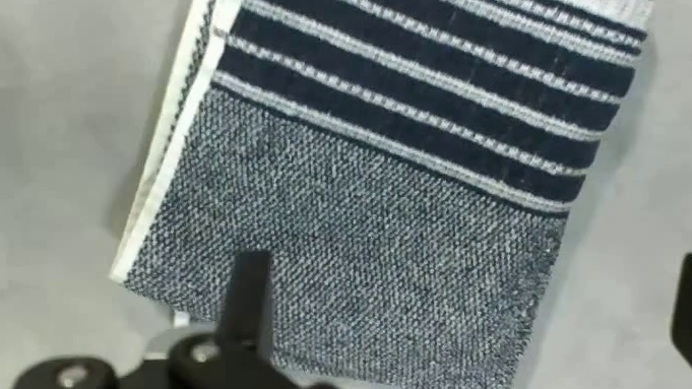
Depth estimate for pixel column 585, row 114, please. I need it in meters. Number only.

0.389

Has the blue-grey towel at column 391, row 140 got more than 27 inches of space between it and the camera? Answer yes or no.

No.

